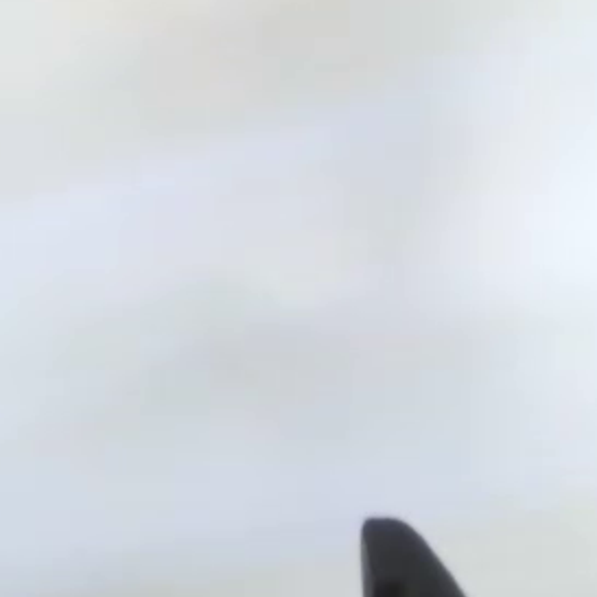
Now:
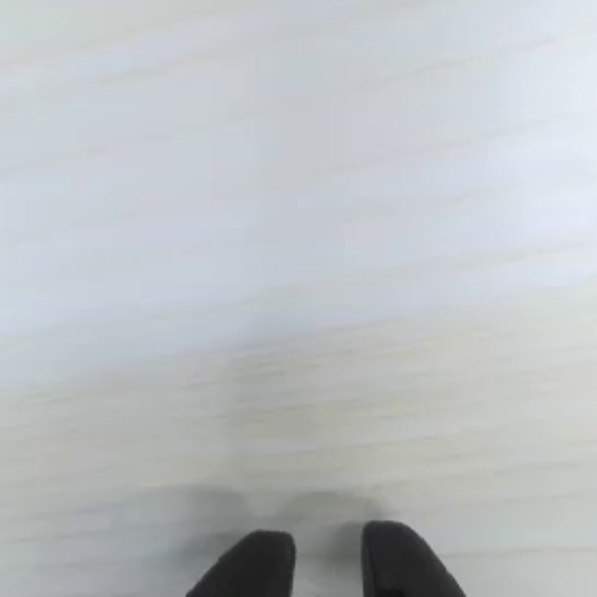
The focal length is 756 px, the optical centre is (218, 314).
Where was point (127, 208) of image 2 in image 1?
[296, 523]
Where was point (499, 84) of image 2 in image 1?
[537, 441]
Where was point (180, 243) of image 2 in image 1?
[333, 547]
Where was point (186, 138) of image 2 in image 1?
[332, 476]
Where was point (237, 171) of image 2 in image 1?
[367, 498]
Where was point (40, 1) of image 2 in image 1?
[231, 387]
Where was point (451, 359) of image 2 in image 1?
out of view
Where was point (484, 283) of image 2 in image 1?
[542, 574]
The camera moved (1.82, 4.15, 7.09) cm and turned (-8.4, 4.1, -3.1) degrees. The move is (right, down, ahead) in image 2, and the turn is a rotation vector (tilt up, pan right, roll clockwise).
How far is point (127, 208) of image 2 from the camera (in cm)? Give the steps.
In image 1: (296, 523)
Lens distortion: small
Corrected for the turn = (296, 523) rotated by (8.4, -4.1, 3.1) degrees = (232, 409)
Disparity in y = 409 - 208 = 201 px
Pixels from centre = 409 - 314 = 95 px
Depth = (focal length * move down - pixels from centre * move ahead) / disparity = (756 * 4.15 - 95 * 7.09) / 201 = (3137.4 - 673.55) / 201 = 2463.85 / 201 = 12.3 cm
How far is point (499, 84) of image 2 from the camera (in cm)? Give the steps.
In image 1: (537, 441)
Lens distortion: small
Corrected for the turn = (537, 441) rotated by (8.4, -4.1, 3.1) degrees = (467, 342)
Disparity in y = 342 - 84 = 258 px
Pixels from centre = 342 - 314 = 28 px
Depth = (focal length * move down - pixels from centre * move ahead) / disparity = (756 * 4.15 - 28 * 7.09) / 258 = (3137.4 - 198.52) / 258 = 2938.88 / 258 = 11.4 cm
